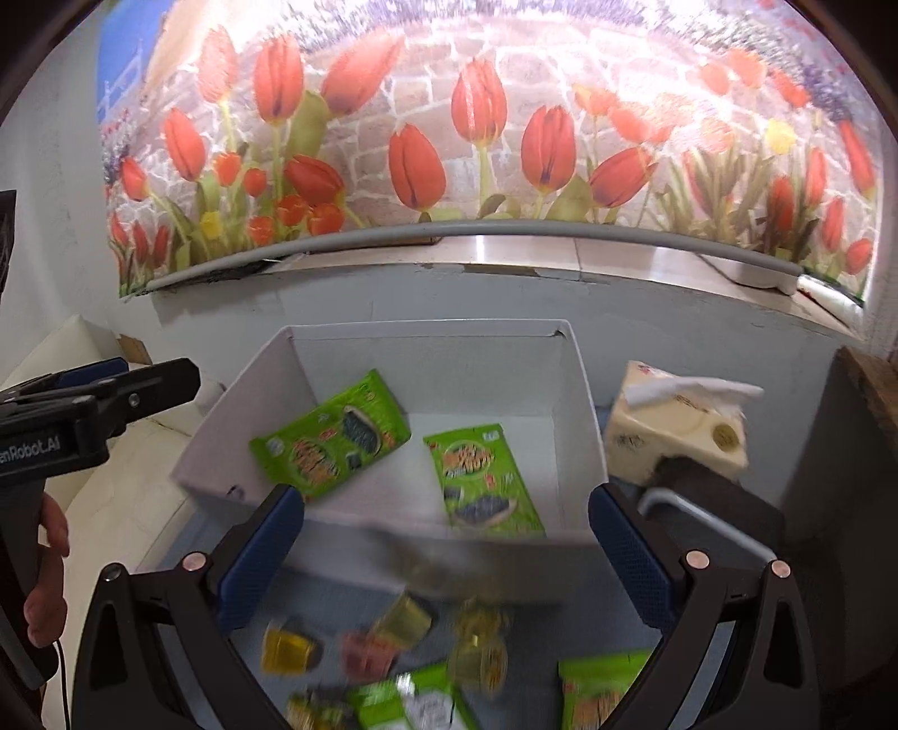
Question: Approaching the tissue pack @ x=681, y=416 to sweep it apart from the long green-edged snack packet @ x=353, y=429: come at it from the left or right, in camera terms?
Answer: Left

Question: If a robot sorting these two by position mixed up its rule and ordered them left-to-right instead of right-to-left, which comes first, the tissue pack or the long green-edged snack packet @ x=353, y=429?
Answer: The long green-edged snack packet

